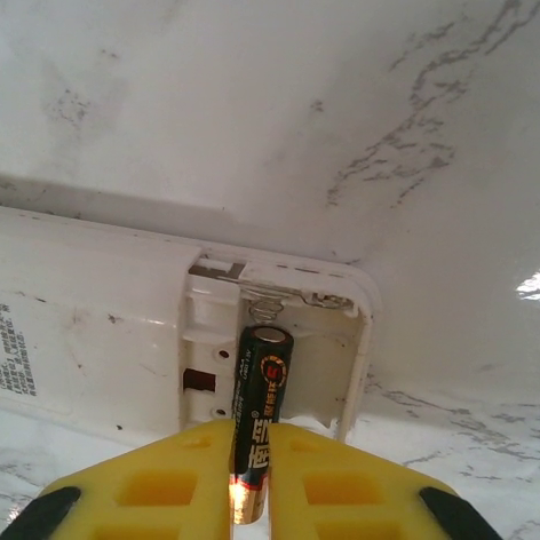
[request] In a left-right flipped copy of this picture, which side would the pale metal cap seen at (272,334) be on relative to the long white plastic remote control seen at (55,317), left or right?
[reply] Left.
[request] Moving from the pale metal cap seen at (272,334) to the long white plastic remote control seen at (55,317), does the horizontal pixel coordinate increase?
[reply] No.
